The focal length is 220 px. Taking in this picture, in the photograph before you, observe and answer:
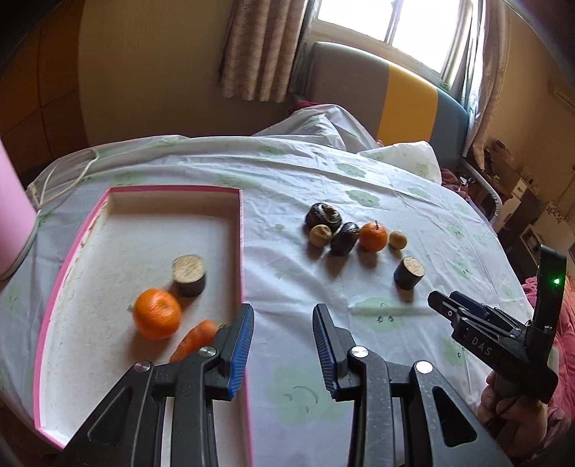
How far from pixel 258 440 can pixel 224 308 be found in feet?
0.387

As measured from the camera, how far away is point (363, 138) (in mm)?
722

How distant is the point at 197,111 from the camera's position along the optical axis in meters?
1.006

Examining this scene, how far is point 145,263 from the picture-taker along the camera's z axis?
0.196 meters

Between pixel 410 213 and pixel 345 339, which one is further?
pixel 410 213

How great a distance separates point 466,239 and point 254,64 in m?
1.009

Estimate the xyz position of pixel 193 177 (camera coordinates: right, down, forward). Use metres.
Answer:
(-0.135, -0.110, 0.301)

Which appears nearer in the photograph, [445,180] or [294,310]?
[294,310]

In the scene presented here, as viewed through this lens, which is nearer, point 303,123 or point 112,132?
point 303,123

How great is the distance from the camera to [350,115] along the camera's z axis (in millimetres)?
689

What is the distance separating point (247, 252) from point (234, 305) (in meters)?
0.067

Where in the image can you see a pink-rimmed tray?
(237, 251)

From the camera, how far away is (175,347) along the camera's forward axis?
15.3 centimetres

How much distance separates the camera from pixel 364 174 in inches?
16.32

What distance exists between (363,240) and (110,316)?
0.293 meters

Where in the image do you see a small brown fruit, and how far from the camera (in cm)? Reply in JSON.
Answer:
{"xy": [320, 235], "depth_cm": 25.0}

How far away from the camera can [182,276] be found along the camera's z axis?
17.2cm

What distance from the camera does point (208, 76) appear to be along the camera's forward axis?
855 mm

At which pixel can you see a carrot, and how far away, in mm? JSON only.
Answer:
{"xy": [194, 340], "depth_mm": 147}

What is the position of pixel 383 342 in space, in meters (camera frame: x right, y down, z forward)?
(0.101, 0.092, 0.193)

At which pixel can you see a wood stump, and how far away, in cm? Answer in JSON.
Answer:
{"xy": [189, 275], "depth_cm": 17.4}
